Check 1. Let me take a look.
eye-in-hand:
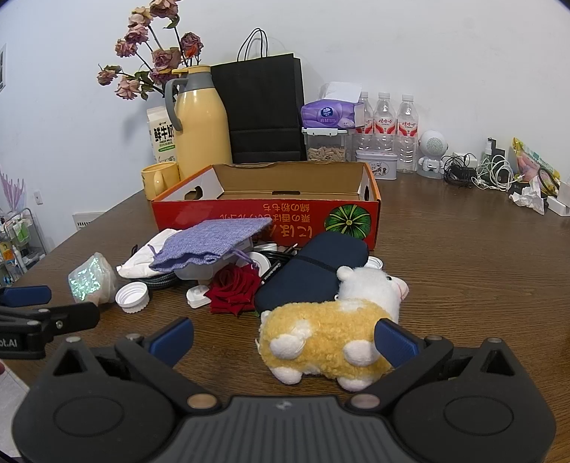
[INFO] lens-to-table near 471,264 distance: 31.2 cm
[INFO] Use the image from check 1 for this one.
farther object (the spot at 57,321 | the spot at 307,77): the spot at 307,77
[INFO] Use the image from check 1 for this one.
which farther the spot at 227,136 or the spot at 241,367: the spot at 227,136
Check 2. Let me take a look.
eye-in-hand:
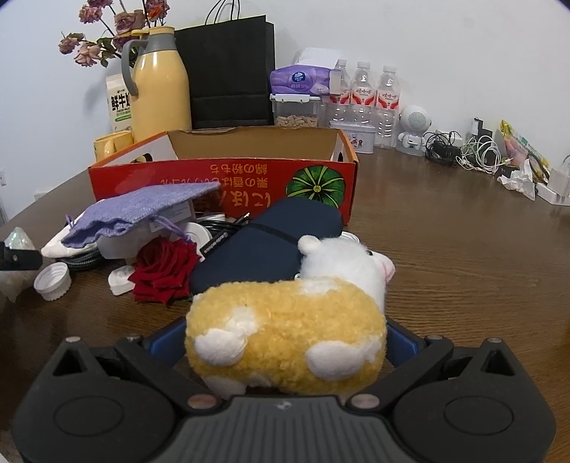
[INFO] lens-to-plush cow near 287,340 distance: 8.7 cm
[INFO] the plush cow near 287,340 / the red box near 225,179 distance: 22.1 cm
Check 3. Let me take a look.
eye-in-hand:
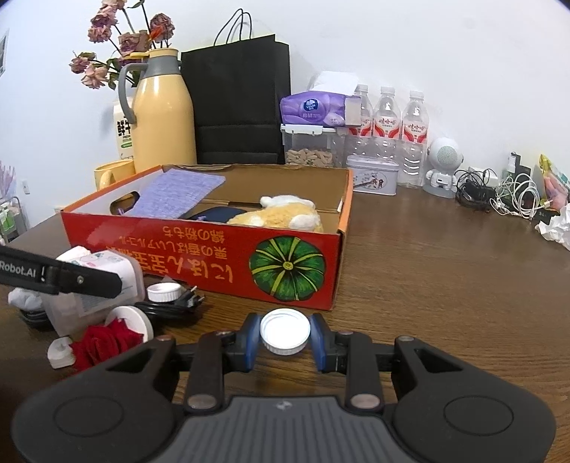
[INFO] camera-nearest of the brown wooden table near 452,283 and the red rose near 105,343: the red rose
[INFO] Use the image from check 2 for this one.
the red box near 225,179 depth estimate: 27.9 cm
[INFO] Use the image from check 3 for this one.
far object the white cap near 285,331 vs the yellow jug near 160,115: the yellow jug
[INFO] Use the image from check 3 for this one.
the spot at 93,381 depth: 5.1 cm
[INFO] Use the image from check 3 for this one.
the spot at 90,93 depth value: 76.2 cm
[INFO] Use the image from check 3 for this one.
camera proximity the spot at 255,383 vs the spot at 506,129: the spot at 255,383
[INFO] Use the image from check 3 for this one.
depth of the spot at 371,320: 21.0 cm
